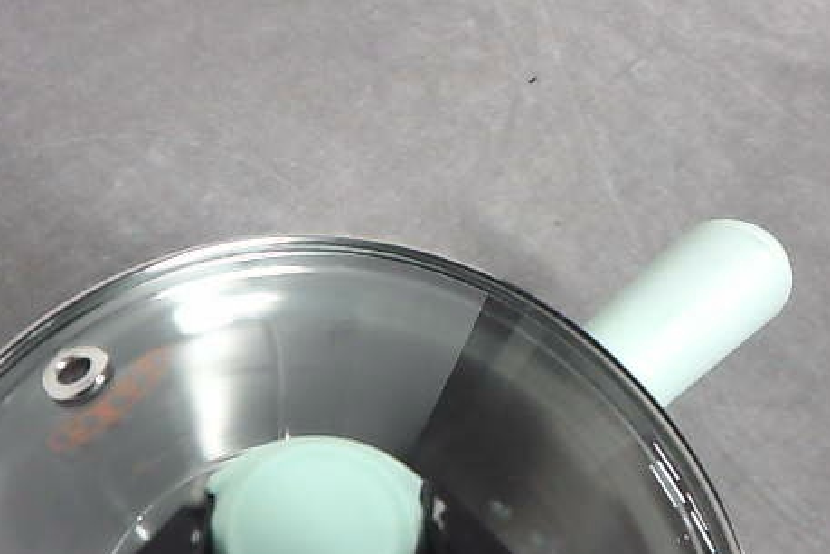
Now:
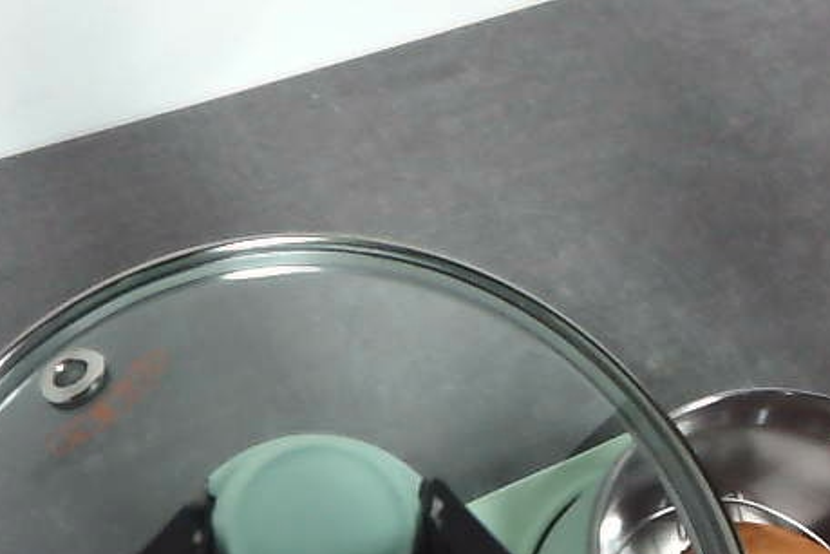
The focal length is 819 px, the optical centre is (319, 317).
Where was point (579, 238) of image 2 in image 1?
[138, 156]
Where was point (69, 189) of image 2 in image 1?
out of view
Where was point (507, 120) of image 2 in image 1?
[28, 37]
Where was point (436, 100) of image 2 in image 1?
out of view
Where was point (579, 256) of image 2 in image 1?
[141, 178]
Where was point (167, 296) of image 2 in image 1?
moved
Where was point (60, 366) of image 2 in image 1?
moved
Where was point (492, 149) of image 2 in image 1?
[11, 77]
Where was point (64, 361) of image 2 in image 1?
moved
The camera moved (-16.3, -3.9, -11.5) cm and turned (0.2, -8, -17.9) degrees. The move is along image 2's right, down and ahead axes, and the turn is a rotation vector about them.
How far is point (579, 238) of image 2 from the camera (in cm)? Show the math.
Match in image 1: (138, 156)
Lens distortion: small
Corrected for the turn = (138, 156) rotated by (-0.2, 8, 17.9) degrees = (310, 132)
Shift in x = 310 − 579 = -269 px
Pixels from centre = 310 − 319 = -9 px
Depth = (focal length × move right − pixels from centre × move ahead) / shift = (819 × (-16.3) − (-9) × (-11.5)) / (-269) = (-13349.7 − 103.5) / (-269) = -13453.2 / (-269) = 50.0 cm
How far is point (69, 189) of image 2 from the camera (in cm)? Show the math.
Match in image 1: out of view, so can't triangulate
Estimated depth ≈ 49.8 cm
